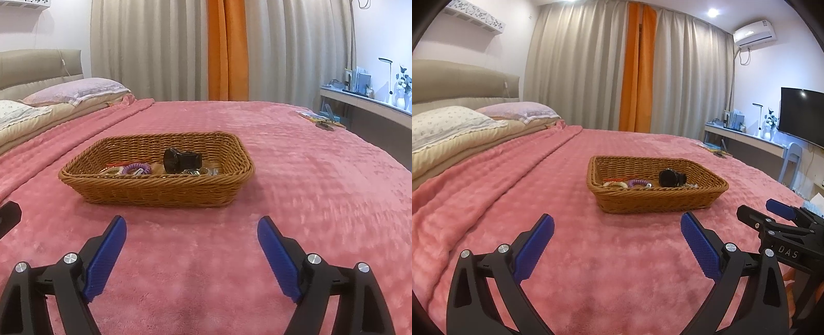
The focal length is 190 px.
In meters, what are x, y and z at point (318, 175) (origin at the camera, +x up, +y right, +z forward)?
(-0.015, 0.227, 0.343)

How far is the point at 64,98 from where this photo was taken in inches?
28.17

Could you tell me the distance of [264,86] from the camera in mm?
1851

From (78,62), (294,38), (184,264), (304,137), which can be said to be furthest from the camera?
(294,38)

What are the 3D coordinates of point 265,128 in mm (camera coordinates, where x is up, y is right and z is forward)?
(136, 211, 650)

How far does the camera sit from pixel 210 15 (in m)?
1.541

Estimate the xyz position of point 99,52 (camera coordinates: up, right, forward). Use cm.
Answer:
(137.2, -122.4, 173.8)

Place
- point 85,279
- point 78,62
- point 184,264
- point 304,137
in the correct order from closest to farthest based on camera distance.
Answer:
point 85,279, point 184,264, point 304,137, point 78,62

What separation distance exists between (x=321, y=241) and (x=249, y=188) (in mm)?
146

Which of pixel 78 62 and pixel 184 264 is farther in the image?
pixel 78 62

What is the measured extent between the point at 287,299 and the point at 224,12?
2.224 meters

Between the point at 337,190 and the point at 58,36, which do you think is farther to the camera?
the point at 58,36

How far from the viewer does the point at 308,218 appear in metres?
0.235

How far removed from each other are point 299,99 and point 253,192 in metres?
2.001

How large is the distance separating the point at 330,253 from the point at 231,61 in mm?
1970

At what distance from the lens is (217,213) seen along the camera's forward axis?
0.825 feet

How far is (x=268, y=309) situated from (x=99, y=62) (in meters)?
2.511

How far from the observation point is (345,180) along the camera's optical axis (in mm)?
322

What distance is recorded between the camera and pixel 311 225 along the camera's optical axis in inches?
8.71

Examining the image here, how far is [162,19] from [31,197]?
208.6 centimetres

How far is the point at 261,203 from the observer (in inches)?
10.59

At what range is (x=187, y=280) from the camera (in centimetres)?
16.0

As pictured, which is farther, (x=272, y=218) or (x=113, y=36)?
(x=113, y=36)
